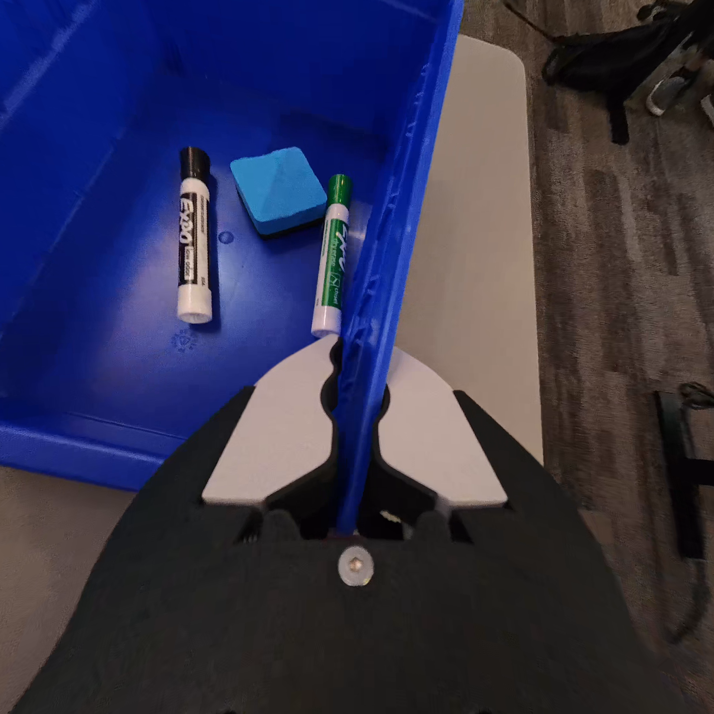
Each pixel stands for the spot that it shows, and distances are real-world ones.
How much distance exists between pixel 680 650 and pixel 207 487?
161.9 cm

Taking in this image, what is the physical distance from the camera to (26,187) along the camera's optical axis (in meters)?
0.159

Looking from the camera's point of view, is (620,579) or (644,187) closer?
(620,579)

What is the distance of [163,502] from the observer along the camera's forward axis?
0.203 feet

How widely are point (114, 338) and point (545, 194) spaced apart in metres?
1.663

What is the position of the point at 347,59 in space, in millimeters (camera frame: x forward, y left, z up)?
(206, 6, 204)

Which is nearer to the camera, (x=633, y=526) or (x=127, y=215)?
(x=127, y=215)

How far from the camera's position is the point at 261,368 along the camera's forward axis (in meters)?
0.186

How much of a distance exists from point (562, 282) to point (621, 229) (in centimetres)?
47.2

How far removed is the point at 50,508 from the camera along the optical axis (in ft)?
0.498

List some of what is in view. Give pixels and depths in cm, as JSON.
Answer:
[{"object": "black marker", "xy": [194, 235], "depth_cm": 17.9}, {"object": "light blue eraser", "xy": [278, 191], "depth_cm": 19.6}, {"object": "green marker", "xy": [333, 255], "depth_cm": 19.1}]

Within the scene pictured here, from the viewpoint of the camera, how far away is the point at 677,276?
4.377 ft

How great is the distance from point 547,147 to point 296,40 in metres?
1.699

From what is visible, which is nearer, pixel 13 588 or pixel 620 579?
pixel 13 588

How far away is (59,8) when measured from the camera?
157 millimetres

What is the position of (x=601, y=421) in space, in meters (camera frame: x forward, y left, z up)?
(1.085, -0.885, -0.235)

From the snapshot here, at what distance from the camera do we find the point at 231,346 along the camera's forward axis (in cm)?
18.6

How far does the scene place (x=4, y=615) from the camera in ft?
0.456
